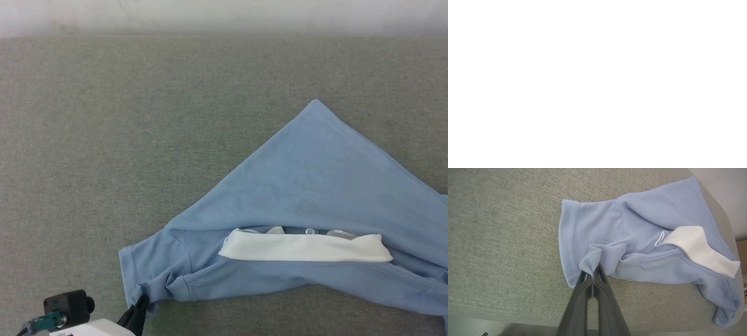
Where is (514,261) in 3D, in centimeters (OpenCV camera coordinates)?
(-8.3, 1.2, 11.4)

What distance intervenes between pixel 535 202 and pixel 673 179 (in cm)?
27.5

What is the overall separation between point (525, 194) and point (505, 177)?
2.6 cm

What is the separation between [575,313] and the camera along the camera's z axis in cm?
5.7

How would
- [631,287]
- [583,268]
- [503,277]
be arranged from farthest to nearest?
[631,287], [503,277], [583,268]

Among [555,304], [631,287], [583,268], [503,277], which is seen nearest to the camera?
[583,268]

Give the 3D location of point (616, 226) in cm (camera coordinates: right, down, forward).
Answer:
(2.6, -2.9, 14.8)

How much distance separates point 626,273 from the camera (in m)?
0.143

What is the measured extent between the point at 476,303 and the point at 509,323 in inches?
1.47

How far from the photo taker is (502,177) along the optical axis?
0.363 ft

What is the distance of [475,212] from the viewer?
0.333 feet

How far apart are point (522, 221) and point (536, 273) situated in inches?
2.19

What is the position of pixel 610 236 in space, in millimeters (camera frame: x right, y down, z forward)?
(17, -17, 144)

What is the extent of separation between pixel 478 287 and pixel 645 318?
0.220 m

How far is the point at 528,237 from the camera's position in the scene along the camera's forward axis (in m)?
0.118

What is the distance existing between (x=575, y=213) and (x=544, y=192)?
4.0 centimetres

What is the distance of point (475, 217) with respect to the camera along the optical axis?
10.2 cm

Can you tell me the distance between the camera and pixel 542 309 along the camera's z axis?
0.417ft

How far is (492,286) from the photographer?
0.109m

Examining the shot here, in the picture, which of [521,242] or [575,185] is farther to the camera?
[575,185]

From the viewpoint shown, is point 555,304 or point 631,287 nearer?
point 555,304

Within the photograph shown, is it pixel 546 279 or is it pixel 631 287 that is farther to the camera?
pixel 631 287

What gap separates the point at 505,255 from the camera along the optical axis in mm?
111
